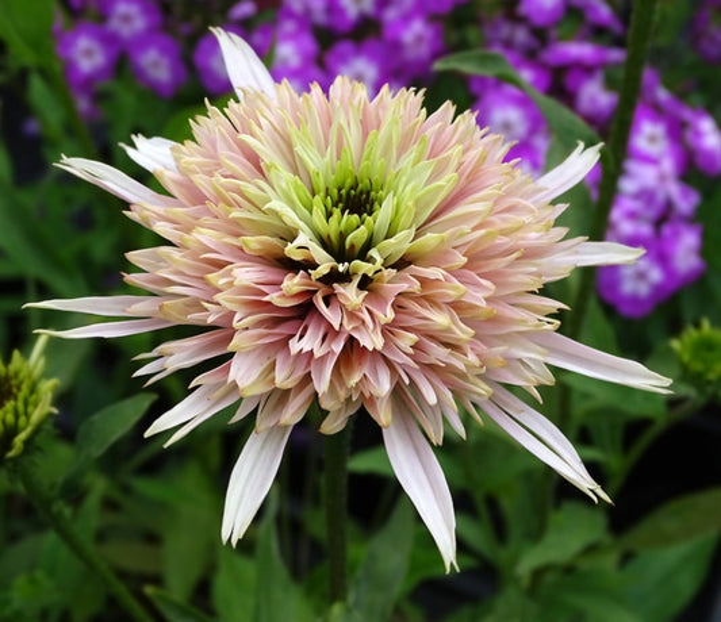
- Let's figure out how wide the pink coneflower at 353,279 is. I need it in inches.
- ~3.8 in
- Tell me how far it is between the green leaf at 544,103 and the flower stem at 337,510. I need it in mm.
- ~92 mm
